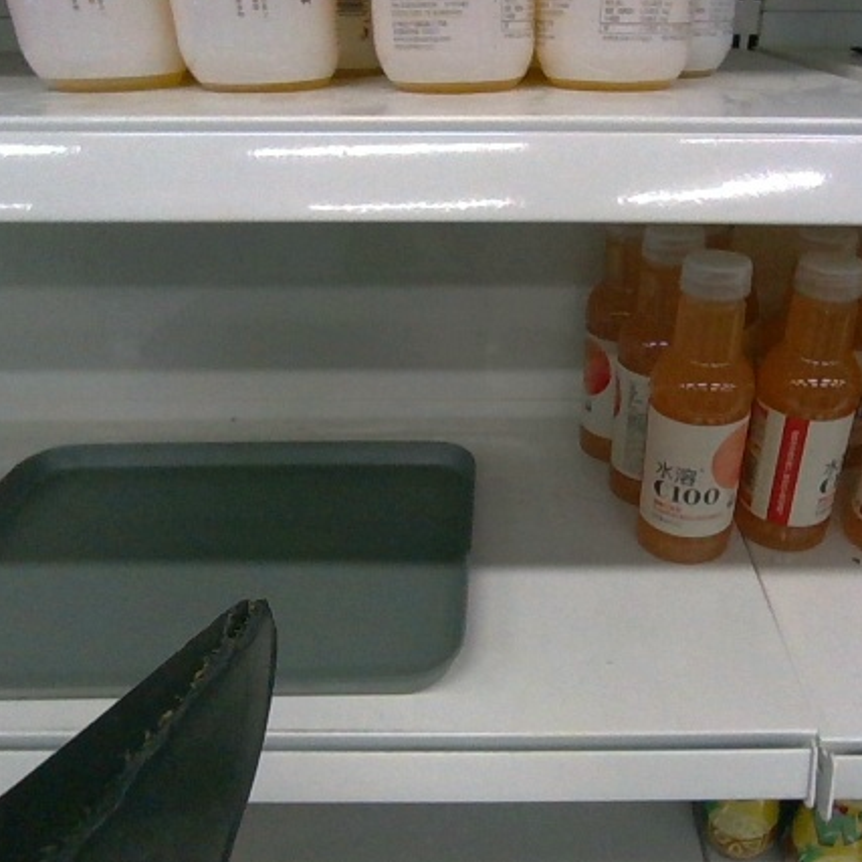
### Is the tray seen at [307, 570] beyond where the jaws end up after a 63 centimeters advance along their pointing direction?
No

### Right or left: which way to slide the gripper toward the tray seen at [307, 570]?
Left

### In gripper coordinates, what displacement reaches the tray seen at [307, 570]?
Left: 14.9 centimeters / down: 25.8 centimeters / forward: 32.0 centimeters

